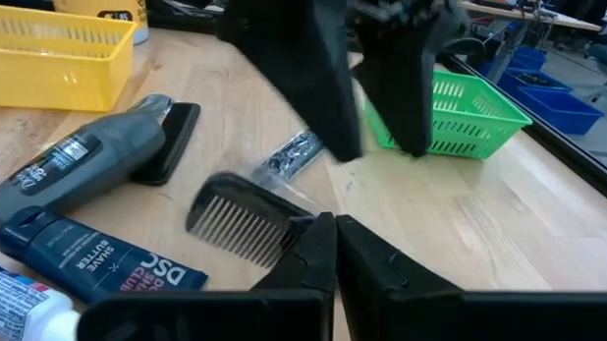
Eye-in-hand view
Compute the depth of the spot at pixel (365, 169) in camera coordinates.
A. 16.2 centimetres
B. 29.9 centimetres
B
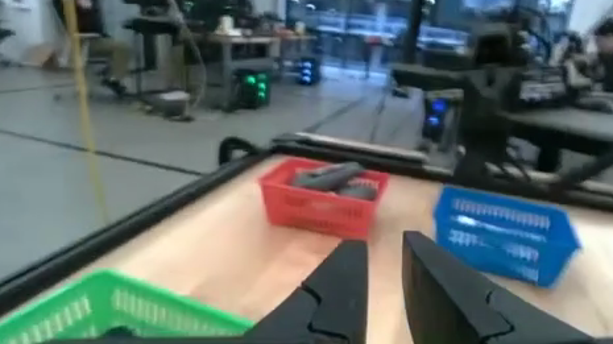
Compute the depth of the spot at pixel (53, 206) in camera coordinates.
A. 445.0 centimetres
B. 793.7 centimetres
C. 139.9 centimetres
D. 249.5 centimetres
D
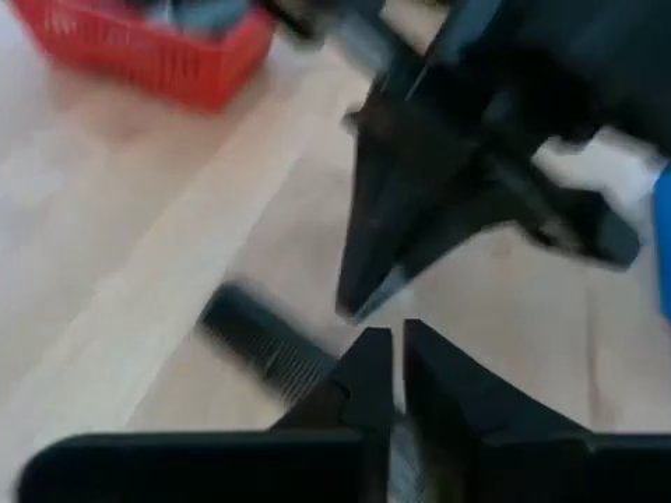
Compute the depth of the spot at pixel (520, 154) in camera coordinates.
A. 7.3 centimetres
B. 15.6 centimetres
B
